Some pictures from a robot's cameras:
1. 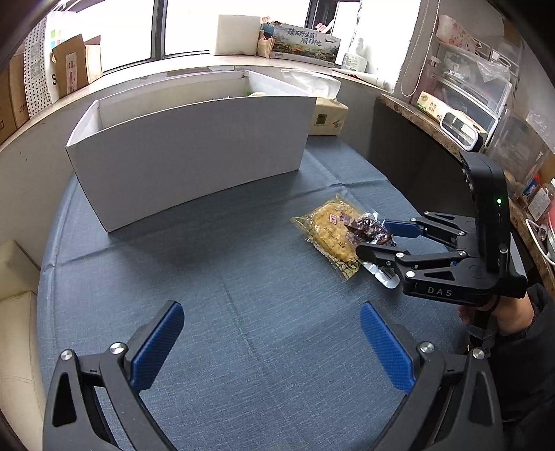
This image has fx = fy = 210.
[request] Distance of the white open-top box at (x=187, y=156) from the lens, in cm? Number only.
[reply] 19.6
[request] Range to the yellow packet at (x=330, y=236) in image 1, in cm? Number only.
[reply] 21.9
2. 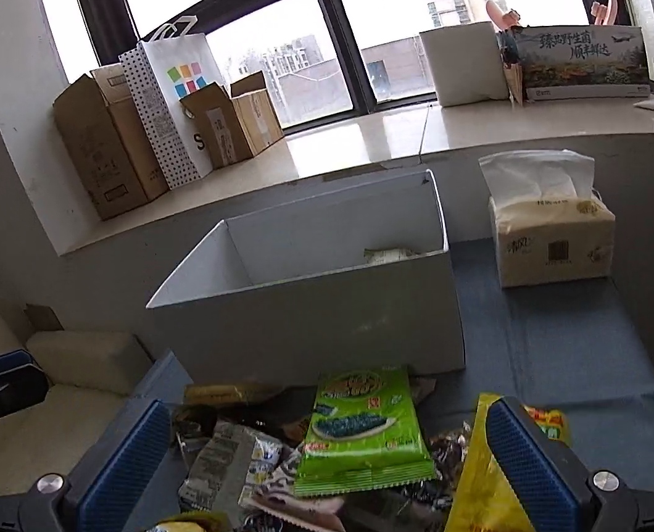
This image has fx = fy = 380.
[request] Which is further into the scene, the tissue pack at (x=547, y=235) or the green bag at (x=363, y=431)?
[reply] tissue pack
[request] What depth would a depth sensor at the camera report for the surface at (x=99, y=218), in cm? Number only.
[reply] 96.6
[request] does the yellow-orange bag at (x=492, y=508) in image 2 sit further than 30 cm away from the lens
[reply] No.
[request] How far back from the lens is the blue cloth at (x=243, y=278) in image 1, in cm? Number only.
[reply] 19.5
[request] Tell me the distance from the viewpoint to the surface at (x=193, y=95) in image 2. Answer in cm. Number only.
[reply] 82.2
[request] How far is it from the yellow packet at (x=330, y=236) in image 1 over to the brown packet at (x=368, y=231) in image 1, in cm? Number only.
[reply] 4.3
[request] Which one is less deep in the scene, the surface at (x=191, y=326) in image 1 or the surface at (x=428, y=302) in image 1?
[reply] surface at (x=191, y=326) in image 1
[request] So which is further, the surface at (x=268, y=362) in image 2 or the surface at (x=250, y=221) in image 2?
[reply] surface at (x=250, y=221) in image 2
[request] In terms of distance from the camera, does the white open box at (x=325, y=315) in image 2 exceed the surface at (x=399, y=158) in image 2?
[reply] No.
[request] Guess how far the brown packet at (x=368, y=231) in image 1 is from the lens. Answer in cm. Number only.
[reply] 21.4
